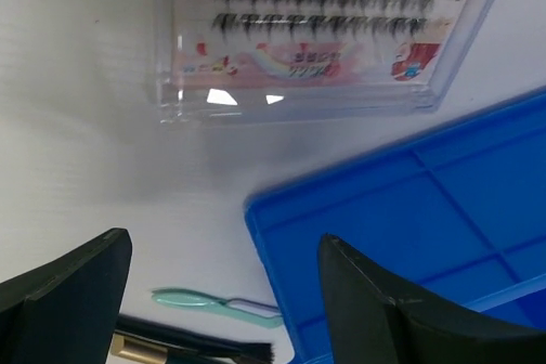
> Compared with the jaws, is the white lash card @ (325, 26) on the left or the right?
Confirmed: right.
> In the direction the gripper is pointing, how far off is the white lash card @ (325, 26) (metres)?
0.06 metres from the fingertips.
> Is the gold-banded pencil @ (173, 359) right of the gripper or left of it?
Pretty sure it's left.
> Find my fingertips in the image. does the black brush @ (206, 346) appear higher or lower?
In the image, the black brush @ (206, 346) appears lower than the fingertips.
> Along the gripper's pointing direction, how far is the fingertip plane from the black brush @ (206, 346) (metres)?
That'd be 0.02 metres.
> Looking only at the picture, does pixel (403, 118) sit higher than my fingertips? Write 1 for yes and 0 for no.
1.
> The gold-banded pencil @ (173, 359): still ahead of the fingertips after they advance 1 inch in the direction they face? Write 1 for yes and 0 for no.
0
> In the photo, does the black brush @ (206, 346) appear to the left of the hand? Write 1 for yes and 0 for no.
1
